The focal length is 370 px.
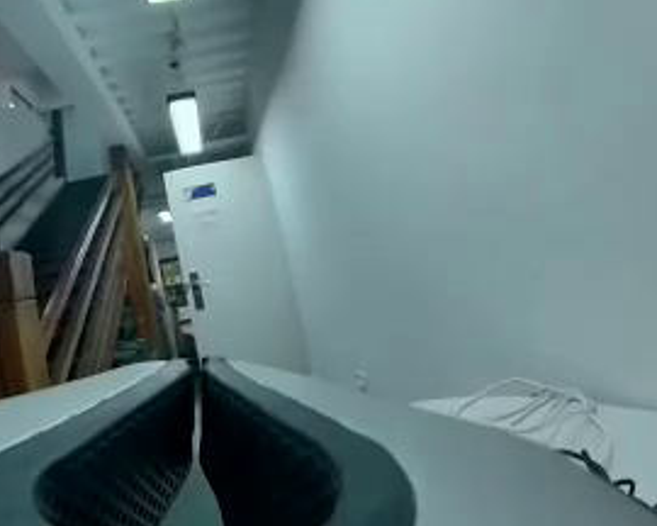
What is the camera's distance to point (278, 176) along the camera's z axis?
2.656 meters

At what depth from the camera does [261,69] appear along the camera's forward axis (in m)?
2.235

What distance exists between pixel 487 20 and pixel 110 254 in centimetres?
235.7

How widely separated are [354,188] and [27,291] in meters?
1.234

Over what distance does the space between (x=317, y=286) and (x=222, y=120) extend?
6.488 feet

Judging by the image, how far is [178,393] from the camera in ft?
0.336

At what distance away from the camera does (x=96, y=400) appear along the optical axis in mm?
78

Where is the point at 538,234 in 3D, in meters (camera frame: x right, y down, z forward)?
(0.408, -0.040, 0.724)

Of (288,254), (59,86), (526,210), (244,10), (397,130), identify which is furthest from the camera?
(288,254)

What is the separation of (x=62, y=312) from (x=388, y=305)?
126.8 cm

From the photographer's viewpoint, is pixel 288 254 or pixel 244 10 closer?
pixel 244 10

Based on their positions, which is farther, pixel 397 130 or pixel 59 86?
pixel 59 86

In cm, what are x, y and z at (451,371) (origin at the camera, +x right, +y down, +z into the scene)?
(36.8, 32.0, 115.0)

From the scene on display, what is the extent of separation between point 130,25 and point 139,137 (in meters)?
1.634

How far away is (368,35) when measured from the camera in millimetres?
1019

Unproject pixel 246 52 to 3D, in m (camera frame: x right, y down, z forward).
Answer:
(-0.500, -1.465, 2.263)

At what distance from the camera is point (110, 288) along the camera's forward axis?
2.068m

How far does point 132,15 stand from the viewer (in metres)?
1.486

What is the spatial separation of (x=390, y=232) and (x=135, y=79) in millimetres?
2067

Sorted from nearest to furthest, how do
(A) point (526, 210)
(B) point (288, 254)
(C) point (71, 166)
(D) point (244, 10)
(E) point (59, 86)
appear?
(A) point (526, 210) → (E) point (59, 86) → (D) point (244, 10) → (B) point (288, 254) → (C) point (71, 166)

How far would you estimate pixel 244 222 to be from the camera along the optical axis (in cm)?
296.3

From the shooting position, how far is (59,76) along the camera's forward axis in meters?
1.465
